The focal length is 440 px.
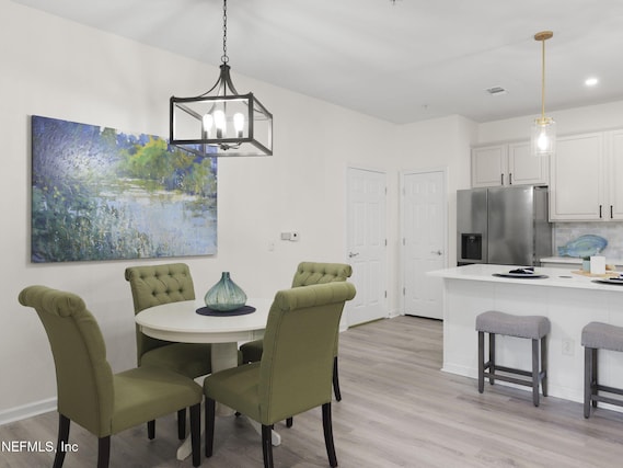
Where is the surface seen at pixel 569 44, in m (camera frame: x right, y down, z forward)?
(2.02, -1.48, 3.48)

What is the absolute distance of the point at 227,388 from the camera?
215cm

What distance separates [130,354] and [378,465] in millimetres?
2074

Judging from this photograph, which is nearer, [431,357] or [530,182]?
[431,357]

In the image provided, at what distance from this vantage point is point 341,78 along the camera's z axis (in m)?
4.26

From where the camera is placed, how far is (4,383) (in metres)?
2.80

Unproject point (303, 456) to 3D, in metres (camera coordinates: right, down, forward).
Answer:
(-0.04, 1.19, 2.37)

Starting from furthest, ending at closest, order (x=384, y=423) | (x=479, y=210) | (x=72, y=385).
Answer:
(x=479, y=210) > (x=384, y=423) > (x=72, y=385)

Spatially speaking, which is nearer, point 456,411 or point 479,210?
point 456,411

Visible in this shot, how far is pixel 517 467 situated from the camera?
88.7 inches

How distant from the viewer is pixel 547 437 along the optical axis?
2.57 m

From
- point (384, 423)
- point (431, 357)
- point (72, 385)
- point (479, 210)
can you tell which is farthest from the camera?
point (479, 210)

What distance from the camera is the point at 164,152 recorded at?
3.54m

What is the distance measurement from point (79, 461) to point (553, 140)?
11.9 feet

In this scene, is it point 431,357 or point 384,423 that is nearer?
point 384,423

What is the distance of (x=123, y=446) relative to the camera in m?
2.47

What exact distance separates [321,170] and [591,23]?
272 centimetres

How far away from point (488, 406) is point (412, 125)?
3965 millimetres

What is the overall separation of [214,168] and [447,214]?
10.5 feet

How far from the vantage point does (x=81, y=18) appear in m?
3.03

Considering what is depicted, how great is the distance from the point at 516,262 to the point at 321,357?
12.0 ft

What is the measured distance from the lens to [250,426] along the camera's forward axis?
274cm

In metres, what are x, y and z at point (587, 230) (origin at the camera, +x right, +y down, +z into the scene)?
(3.27, -0.04, 5.26)
